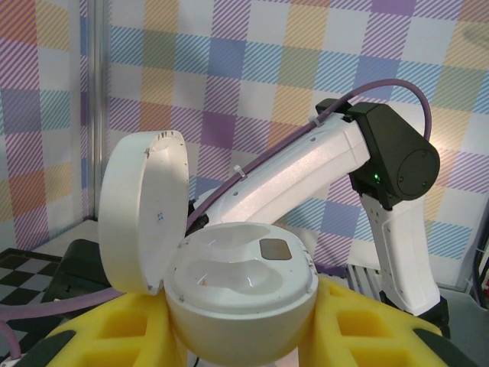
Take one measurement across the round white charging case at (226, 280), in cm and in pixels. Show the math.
Actual size ≈ 5.7 cm
Edge pixels: (105, 173), (297, 343)
Apparent size = √((297 - 105)² + (343 - 173)²) = 256 px
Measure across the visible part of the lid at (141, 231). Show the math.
Actual size ≈ 3.7 cm
Edge pixels: (139, 293), (146, 132)
Apparent size = √((146 - 139)² + (293 - 132)²) = 161 px
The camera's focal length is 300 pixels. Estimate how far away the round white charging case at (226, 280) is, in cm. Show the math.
Distance = focal length × actual size / apparent size = 300 × 5.7 / 256 = 6.7 cm
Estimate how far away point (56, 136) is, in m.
0.713
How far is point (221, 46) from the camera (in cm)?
72.8
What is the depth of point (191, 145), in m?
0.806
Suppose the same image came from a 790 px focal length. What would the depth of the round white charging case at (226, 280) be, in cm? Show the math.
Distance = focal length × actual size / apparent size = 790 × 5.7 / 256 = 17.6 cm
